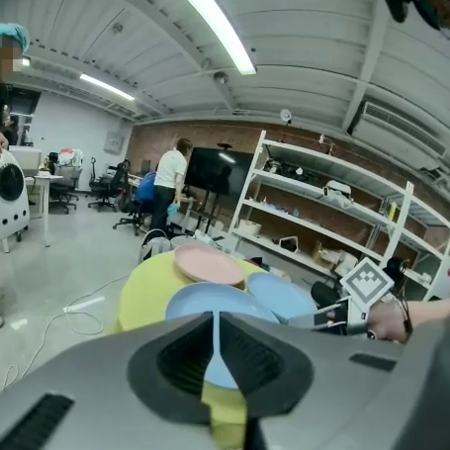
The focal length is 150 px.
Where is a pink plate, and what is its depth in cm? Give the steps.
Location: (202, 263)
Endpoints: (175, 260), (240, 267)
Size in pixels = sqrt((240 - 175)**2 + (267 - 260)**2) = 65 px
True size ~ 23.8 cm
Distance = focal length * true size / size in pixels = 150 * 23.8 / 65 = 54.9 cm
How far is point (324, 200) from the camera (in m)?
1.767
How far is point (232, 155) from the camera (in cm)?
210.8
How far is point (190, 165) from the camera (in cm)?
250.5
